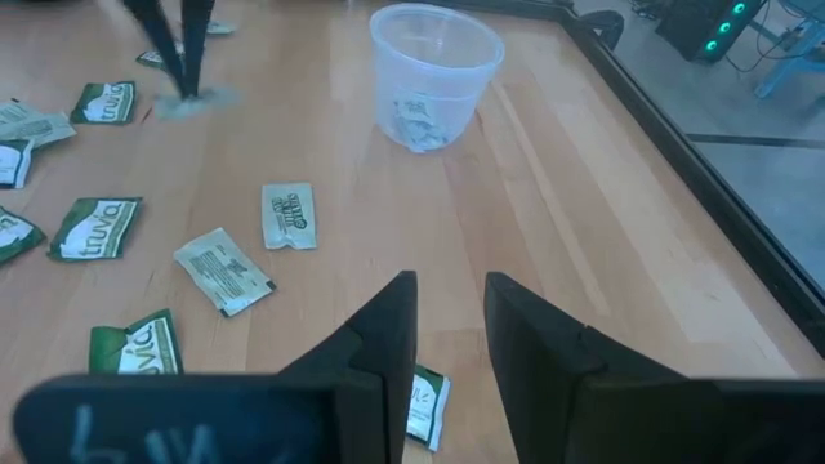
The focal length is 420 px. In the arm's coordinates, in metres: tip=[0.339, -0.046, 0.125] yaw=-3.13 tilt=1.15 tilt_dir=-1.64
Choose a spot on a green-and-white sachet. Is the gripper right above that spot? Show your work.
Green-and-white sachet: pixel (90, 239)
Where the gripper would land: (387, 461)
Gap right in the picture ≈ -0.185 m
Gap up in the picture ≈ 0.108 m
Picture right, in the arm's axes = (cos(yaw), sin(yaw)) = (cos(-3.13), sin(-3.13)) = (-1.000, -0.012)
Picture up, in the arm's axes = (-sin(yaw), cos(yaw)) = (0.012, -1.000)
Move = gap right * picture right + gap up * picture up = -0.185 * (-1.000, -0.012) + 0.108 * (0.012, -1.000) = (0.186, -0.106) m
Goal = tip + move = (0.339, -0.046) + (0.186, -0.106) = (0.525, -0.152) m
Length of the move = sqrt(0.186^2 + (-0.106)^2) = 0.214 m
Lined up (within 0.02 m)? 0.214 >= 0.02, so no
